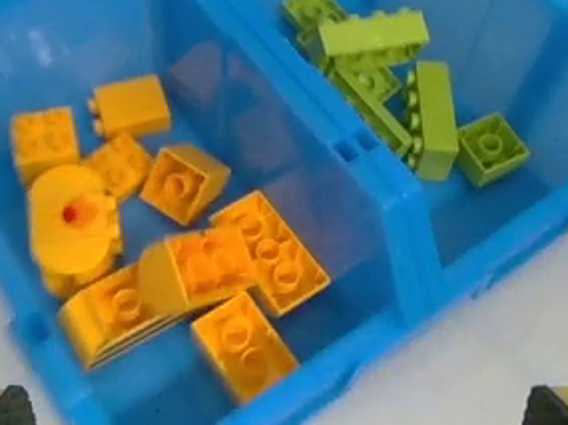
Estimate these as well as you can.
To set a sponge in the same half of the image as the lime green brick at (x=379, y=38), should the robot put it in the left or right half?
Right

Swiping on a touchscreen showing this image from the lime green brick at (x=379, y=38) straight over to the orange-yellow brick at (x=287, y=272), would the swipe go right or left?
Left

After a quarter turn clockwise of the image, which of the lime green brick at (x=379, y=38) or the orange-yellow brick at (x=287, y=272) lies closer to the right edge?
The lime green brick

